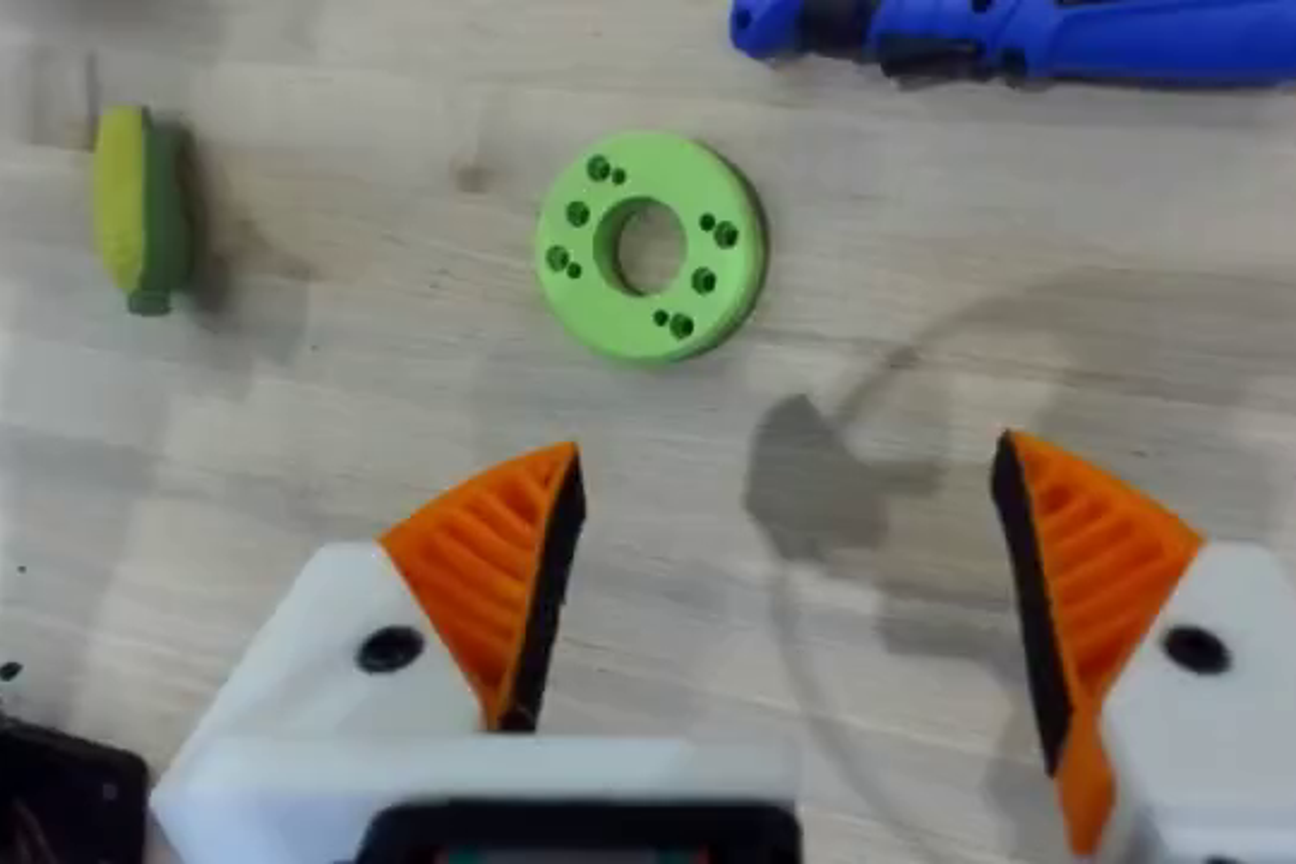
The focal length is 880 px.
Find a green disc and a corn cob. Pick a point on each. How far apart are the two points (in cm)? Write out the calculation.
Green disc: pixel (654, 248), depth ≈ 35.2 cm
Corn cob: pixel (140, 202), depth ≈ 37.6 cm
Difference in the image plane ≈ 22.5 cm
Depth difference = 37.6 − 35.2 = 2.4 cm
Distance = √(difference in the image plane² + depth difference²) = √(22.5² + 2.4²) = 22.6 cm
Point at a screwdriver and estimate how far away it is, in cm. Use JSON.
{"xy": [1069, 37], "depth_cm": 28.0}
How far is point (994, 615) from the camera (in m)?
0.334
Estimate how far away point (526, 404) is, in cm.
37.1
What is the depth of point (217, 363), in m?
0.405
